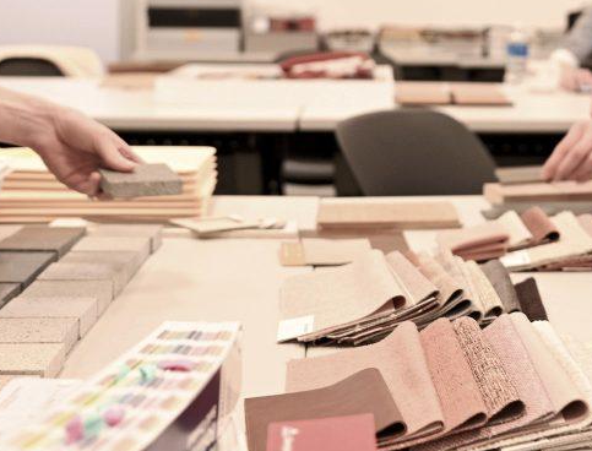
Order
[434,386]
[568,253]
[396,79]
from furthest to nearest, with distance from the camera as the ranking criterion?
1. [396,79]
2. [568,253]
3. [434,386]

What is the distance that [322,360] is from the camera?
123 centimetres

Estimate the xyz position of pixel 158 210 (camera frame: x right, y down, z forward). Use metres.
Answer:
(-0.25, -0.03, 2.05)

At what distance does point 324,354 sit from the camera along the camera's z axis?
4.25ft

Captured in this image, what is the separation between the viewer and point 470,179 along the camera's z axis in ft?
8.93

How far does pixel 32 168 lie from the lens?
2043 millimetres

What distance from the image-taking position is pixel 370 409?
41.4 inches

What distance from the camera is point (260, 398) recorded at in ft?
3.62

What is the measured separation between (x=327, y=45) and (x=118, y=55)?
132 cm

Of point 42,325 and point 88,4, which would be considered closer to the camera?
point 42,325

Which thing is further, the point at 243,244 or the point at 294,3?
the point at 294,3

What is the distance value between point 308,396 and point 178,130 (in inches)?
88.8

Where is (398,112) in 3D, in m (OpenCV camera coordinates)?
(0.26, -0.29, 2.85)

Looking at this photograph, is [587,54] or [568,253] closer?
[568,253]

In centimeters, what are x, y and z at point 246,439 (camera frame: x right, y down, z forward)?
(-5, 20, 102)

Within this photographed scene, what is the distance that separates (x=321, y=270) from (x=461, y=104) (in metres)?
2.12

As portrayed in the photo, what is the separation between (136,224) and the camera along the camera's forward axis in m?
2.02

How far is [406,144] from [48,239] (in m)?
1.25

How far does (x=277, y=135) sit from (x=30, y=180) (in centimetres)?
142

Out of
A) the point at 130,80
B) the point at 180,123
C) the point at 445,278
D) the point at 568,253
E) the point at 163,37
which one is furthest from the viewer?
the point at 163,37

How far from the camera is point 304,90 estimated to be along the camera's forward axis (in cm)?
353

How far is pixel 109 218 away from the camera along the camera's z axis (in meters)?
2.04

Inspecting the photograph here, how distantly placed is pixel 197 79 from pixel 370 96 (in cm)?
56
